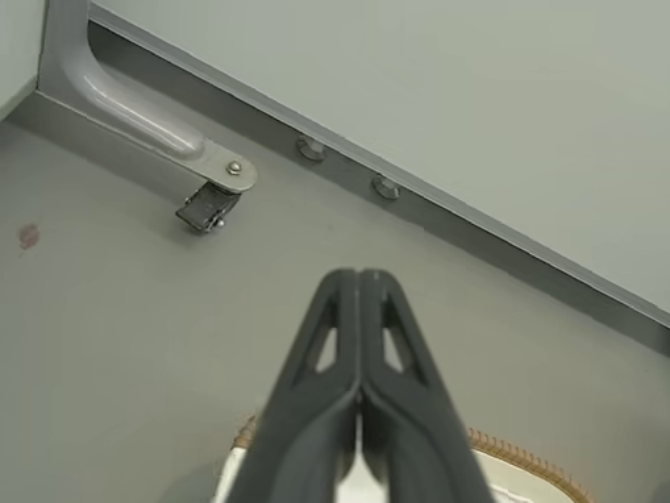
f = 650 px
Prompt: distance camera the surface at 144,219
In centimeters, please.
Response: I'd say 62.1 cm.

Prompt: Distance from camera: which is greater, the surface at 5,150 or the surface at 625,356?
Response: The farther one is the surface at 625,356.

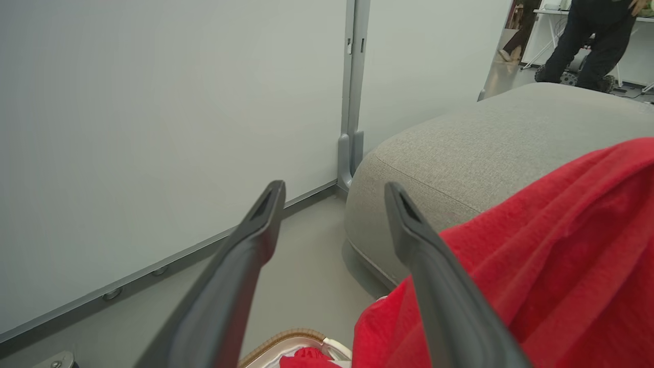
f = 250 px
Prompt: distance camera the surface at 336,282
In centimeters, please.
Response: I'd say 60.2 cm.

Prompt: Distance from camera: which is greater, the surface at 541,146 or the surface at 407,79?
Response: The farther one is the surface at 407,79.

